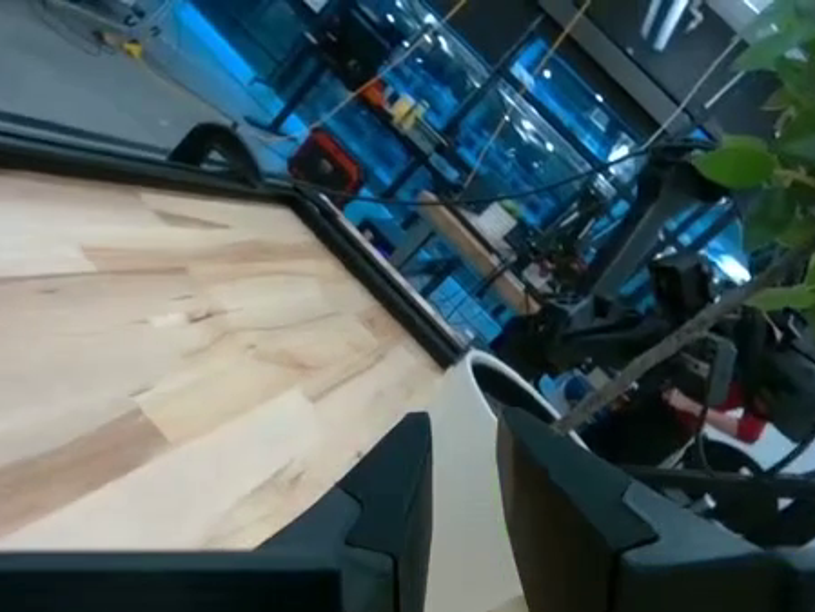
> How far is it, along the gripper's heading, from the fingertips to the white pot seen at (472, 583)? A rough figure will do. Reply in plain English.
Counting only the direction the gripper points, the white pot seen at (472, 583) is ahead of the jaw tips by 15cm.
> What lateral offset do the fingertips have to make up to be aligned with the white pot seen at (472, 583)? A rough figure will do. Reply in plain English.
The arm's lateral step to align the jaws with the white pot seen at (472, 583) is 2cm to the right.
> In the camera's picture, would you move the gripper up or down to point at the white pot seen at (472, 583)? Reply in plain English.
Judging by the wrist camera, the tool tip reaches alignment with the white pot seen at (472, 583) by moving down.
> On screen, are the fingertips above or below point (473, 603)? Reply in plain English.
In the frame, the fingertips are above point (473, 603).
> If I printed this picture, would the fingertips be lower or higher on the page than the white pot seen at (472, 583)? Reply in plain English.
The fingertips are higher in the picture.
